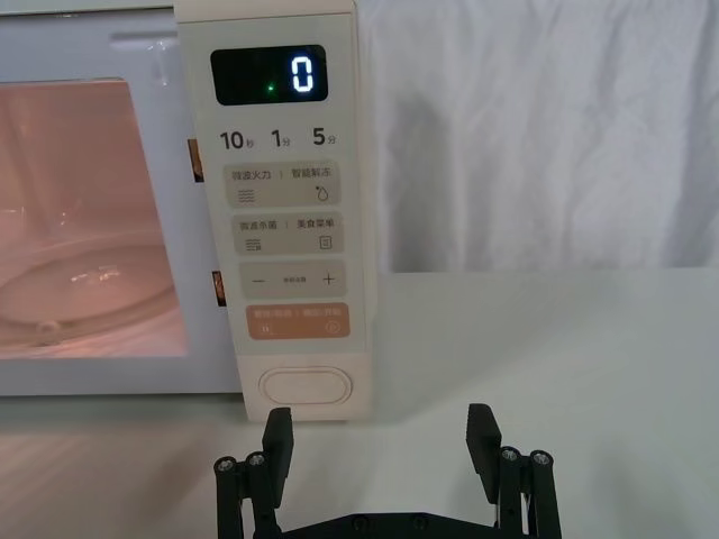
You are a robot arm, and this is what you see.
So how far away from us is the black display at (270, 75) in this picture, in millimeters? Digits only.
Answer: 201
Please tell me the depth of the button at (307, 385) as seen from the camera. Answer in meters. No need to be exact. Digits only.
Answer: 0.27
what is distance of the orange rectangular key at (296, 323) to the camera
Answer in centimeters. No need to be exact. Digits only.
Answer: 25
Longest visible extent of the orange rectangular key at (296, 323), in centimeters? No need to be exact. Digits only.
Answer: 6
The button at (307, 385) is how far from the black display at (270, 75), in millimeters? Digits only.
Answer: 176
